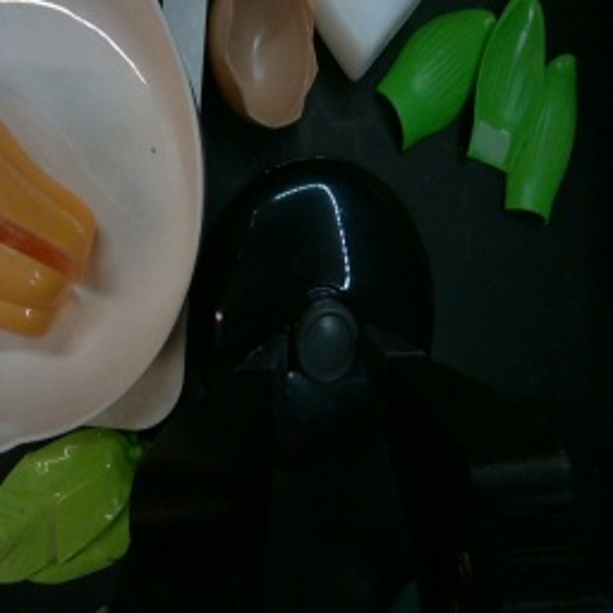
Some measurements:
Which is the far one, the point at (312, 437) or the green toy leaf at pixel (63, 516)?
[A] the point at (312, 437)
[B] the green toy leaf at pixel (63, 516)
[A] the point at (312, 437)
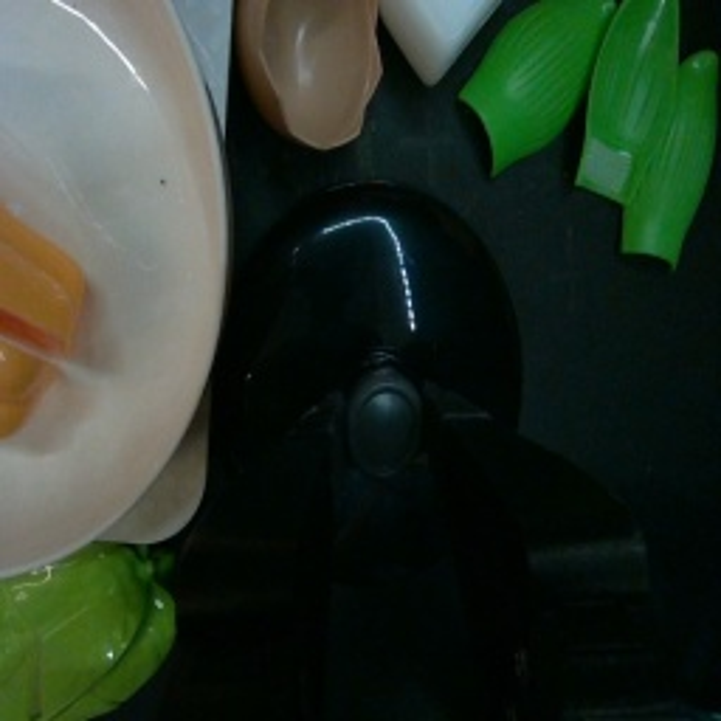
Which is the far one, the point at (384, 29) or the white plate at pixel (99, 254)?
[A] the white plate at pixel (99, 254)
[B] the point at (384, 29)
[B] the point at (384, 29)
